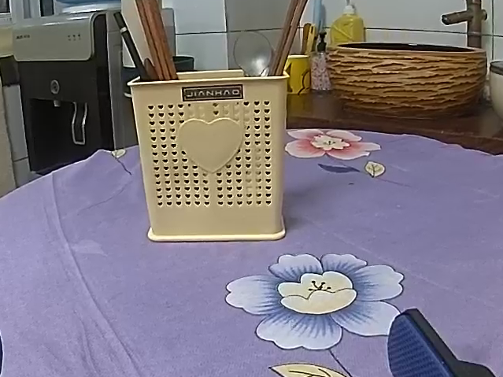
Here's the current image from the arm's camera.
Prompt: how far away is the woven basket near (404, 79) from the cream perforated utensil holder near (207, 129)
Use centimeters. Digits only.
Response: 62.5

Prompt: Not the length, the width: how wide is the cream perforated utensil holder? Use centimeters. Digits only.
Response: 12.9

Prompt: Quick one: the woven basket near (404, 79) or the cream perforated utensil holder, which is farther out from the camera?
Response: woven basket

